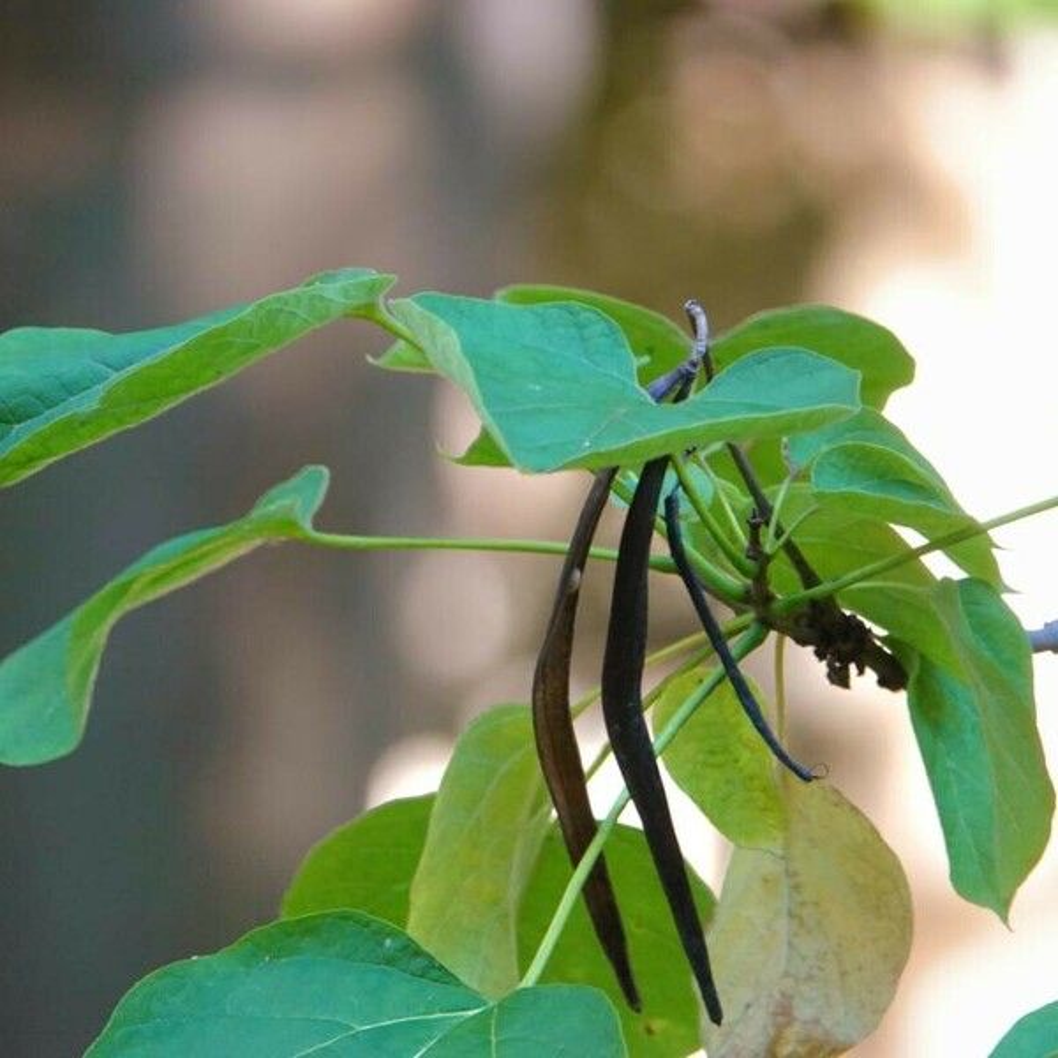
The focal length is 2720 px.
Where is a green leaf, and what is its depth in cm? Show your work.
Location: (341, 1002)
Edge pixels: (129, 997), (616, 1018)
Apparent span = √((616 − 129)² + (1018 − 997)²) = 487 px
Real span ≈ 16.1 cm
Distance from the camera = focal length × real span ÷ apparent span = 2720 × 16.1 ÷ 487 = 89.9 cm
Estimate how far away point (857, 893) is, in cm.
105.0
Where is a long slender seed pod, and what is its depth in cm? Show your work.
Location: (559, 715)
Edge pixels: (628, 1000), (655, 381)
Apparent span = √((655 − 628)² + (1000 − 381)²) = 620 px
Real span ≈ 22.0 cm
Distance from the camera = focal length × real span ÷ apparent span = 2720 × 22.0 ÷ 620 = 96.5 cm
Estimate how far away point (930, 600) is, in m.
1.015
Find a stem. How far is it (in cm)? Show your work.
Location: (468, 543)
Edge pixels: (302, 536), (672, 565)
Apparent span = √((672 − 302)² + (565 − 536)²) = 371 px
Real span ≈ 14.8 cm
Distance from the camera = focal length × real span ÷ apparent span = 2720 × 14.8 ÷ 371 = 108.5 cm
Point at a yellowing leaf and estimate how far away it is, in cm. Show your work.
Location: (482, 850)
Edge pixels: (461, 977), (503, 706)
Apparent span = √((503 − 461)² + (977 − 706)²) = 274 px
Real span ≈ 11.1 cm
Distance from the camera = focal length × real span ÷ apparent span = 2720 × 11.1 ÷ 274 = 110.2 cm
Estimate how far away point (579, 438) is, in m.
0.807
